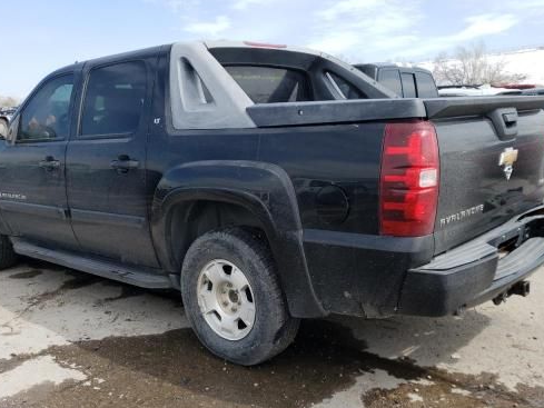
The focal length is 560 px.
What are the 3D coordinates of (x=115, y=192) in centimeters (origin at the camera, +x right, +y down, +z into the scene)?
(-109, -8, 389)

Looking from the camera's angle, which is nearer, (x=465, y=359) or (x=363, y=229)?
(x=363, y=229)

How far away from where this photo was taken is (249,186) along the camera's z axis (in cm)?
302

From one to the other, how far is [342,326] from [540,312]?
4.81ft

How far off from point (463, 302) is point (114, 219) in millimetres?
2414

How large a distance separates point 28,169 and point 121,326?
5.40 ft

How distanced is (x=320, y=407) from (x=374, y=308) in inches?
24.9

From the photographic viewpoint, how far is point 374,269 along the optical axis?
8.77 ft

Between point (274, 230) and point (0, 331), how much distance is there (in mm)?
2436

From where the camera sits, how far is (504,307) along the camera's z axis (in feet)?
13.8

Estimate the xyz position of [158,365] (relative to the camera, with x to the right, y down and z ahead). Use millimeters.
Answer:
(-710, 1010, 3469)

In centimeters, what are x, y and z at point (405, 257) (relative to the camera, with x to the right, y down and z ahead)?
(62, 25, 259)

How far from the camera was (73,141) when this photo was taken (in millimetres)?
4276

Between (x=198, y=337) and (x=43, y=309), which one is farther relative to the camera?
(x=43, y=309)

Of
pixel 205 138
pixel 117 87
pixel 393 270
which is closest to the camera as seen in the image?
pixel 393 270

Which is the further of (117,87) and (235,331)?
(117,87)

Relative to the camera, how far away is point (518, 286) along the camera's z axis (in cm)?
327

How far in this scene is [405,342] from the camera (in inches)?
145

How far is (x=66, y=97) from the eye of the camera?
4.56 metres

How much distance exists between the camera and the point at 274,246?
303cm

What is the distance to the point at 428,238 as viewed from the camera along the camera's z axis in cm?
264

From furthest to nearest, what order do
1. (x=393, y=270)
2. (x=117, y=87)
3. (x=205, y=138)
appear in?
(x=117, y=87), (x=205, y=138), (x=393, y=270)

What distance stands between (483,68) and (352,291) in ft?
228
